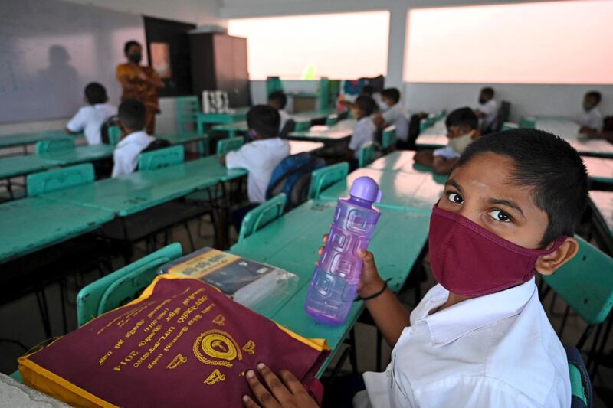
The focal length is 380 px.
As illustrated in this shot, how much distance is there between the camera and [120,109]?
283 cm

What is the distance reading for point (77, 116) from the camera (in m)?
4.15

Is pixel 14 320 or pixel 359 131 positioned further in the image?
pixel 359 131

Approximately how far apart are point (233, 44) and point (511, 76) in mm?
5181

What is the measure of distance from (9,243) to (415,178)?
2.06 m

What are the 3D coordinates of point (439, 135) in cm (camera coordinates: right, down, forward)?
(152, -78, 437)

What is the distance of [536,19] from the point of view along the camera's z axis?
21.6ft

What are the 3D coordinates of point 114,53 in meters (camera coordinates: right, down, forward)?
(-2.76, -2.17, 5.50)

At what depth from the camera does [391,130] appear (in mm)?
4098

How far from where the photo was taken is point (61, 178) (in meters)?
2.05

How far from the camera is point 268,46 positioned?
8.54 metres

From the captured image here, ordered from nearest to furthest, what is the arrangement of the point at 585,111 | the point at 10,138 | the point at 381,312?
the point at 381,312
the point at 10,138
the point at 585,111

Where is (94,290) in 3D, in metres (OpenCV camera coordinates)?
(-0.51, 0.21, 0.92)

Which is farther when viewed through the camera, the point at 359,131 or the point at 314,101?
the point at 314,101

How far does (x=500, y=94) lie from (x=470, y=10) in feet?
5.30

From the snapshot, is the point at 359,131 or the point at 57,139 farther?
the point at 359,131

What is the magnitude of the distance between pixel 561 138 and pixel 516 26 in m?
7.47

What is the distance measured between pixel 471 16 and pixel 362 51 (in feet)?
6.92

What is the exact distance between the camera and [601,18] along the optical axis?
6273mm

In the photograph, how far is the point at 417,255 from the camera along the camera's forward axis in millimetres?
1347

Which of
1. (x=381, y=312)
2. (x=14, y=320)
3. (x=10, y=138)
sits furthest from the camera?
(x=10, y=138)

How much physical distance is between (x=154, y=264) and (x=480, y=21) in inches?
303

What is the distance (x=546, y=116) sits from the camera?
22.4 ft
